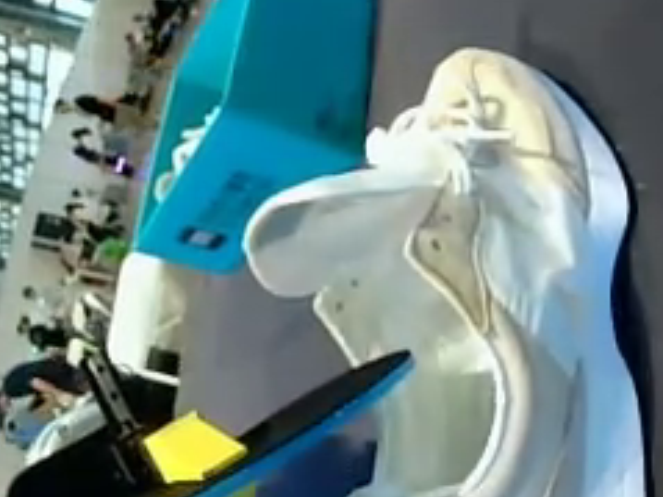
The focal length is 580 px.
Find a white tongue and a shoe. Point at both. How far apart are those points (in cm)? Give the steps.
White tongue: pixel (325, 229), depth ≈ 22.1 cm
Shoe: pixel (461, 251), depth ≈ 22.0 cm
Gap in the image plane ≈ 5.3 cm
Depth gap = 22.1 − 22.0 = 0.1 cm
Straight-line distance = √(gap in the image plane² + depth gap²) = √(5.3² + 0.1²) = 5.3 cm
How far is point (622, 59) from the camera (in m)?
0.289
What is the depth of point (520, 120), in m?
0.273
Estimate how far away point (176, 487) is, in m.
0.202
